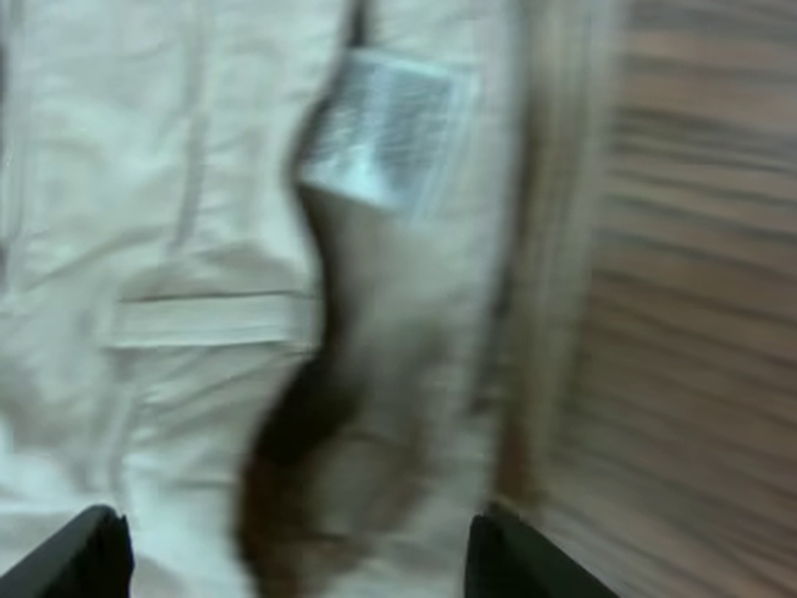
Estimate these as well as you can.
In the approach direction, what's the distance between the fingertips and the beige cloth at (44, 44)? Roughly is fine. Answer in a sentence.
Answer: Moving straight along its axis, the tool tip reaches the level of the beige cloth at (44, 44) after 14 centimeters.
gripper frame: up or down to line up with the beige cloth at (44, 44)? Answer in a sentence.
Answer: For pointing at the beige cloth at (44, 44), the required vertical shift in gripper coordinates is up.
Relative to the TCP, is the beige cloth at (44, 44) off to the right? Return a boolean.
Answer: false
